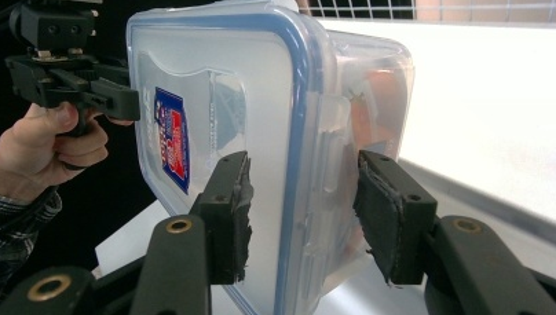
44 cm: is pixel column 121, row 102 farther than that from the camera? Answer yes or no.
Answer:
No.
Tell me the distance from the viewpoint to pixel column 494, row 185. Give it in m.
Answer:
0.34 m.
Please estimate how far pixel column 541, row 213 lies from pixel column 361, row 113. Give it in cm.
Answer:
31 cm.
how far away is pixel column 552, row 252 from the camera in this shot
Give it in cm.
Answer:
27 cm.
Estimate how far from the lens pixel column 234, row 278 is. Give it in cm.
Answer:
8 cm.
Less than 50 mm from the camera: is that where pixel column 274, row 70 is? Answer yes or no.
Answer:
No.
